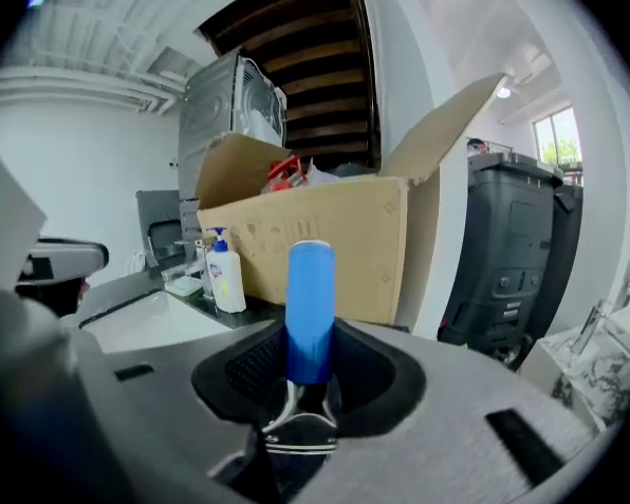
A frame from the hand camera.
Prompt: Estimate how far from the lens the spot at (310,309) is. Give it in m. Just the number.
Response: 0.096

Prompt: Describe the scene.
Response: A gripper holds a blue cylinder in a utility area with white walls. Behind it are an open cardboard box, a white pump bottle beside a sink, and a stacked appliance. Large dark wheeled bins stand on the right, near a bright window.

Prompt: Okay, how far behind the spot at (311,366) does the spot at (445,250) sit in m? Just the number.
Response: 0.314

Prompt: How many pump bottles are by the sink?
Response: One

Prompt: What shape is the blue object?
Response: Cylindrical

Prompt: Does the spot at (245,247) lie farther from the camera than the spot at (294,329)? True or false?
Response: true

